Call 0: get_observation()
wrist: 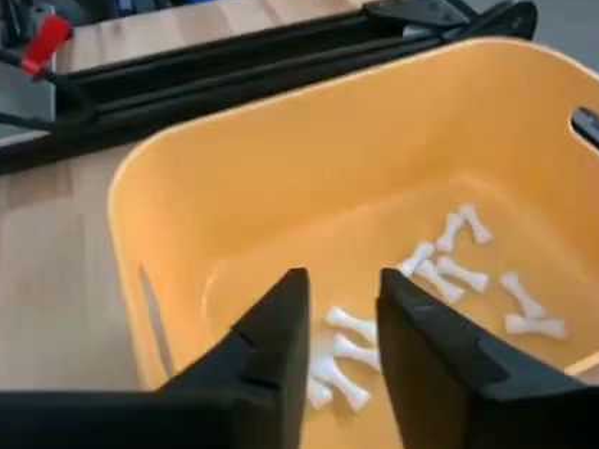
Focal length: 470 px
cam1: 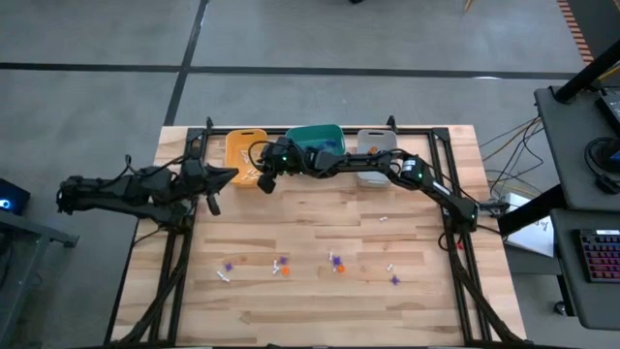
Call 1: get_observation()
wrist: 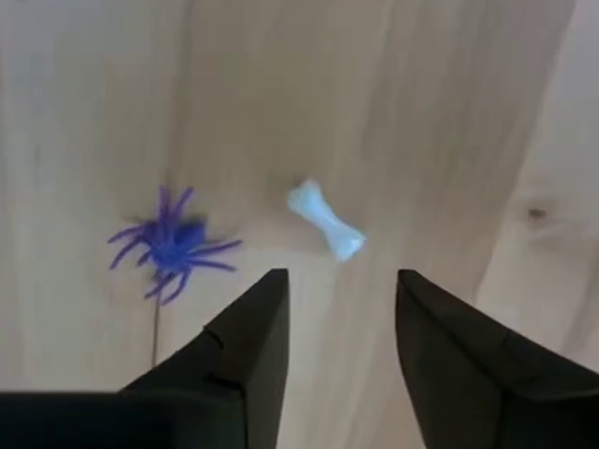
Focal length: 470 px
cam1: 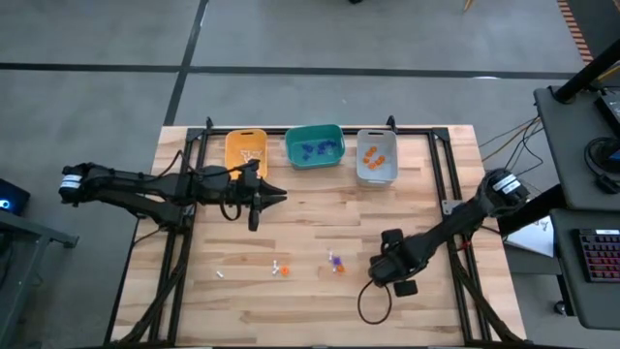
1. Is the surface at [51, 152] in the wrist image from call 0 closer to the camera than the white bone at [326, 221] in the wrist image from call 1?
nope
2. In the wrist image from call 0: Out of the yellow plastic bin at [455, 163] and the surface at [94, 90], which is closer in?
the yellow plastic bin at [455, 163]
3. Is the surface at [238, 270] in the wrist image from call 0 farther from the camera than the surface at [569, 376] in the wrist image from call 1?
yep
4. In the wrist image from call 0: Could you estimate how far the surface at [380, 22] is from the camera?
0.359 meters
